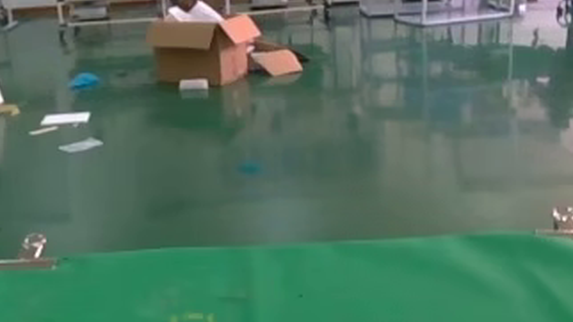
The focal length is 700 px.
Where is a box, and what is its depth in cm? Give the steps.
Pixel: (191, 48)
Opposite edges: (154, 52), (246, 50)
Apparent size = √((246 - 154)² + (52 - 50)²) = 92 px
Actual size ≈ 57.0 cm
Distance = focal length × actual size / apparent size = 700 × 57.0 / 92 = 433.7 cm
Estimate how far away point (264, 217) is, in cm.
277.9
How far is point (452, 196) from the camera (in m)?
2.92
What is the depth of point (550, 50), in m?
5.38
